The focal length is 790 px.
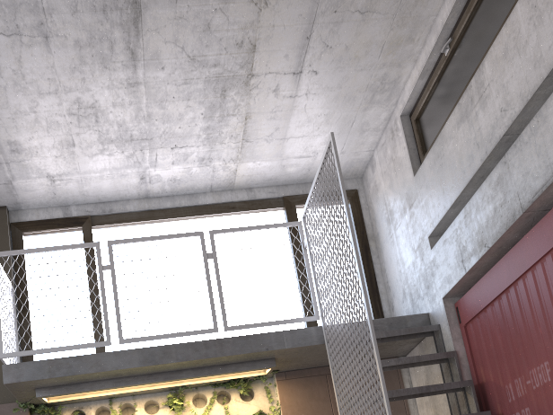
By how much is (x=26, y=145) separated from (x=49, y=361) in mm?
1902

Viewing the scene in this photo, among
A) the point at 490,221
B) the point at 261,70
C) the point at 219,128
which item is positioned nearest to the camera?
the point at 490,221

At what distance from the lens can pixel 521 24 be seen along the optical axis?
16.8 ft

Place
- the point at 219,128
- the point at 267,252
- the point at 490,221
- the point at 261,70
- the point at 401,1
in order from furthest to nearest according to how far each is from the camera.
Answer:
the point at 267,252
the point at 219,128
the point at 261,70
the point at 401,1
the point at 490,221

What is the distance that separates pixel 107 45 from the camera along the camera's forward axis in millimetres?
5988

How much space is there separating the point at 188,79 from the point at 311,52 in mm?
983

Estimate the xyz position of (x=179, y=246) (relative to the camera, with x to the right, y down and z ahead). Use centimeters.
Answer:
(-98, 39, 800)

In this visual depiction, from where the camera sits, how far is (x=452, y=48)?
633cm

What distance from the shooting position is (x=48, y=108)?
6527mm

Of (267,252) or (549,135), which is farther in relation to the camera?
(267,252)

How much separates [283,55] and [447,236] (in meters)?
1.92

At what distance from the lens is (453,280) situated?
633cm

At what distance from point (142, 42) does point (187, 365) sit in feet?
8.40

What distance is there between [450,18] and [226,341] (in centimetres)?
303

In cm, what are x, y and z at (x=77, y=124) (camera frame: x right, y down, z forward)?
(-167, -68, 680)

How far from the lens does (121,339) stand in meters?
6.44

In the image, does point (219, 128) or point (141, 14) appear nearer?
point (141, 14)

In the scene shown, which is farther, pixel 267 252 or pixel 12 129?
pixel 267 252

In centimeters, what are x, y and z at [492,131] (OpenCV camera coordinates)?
(146, -50, 555)

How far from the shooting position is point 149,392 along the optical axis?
23.6 feet

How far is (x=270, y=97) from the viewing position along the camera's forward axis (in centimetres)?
695

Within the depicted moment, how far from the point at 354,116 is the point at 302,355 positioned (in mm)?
2230

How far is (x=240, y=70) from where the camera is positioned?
21.4 feet
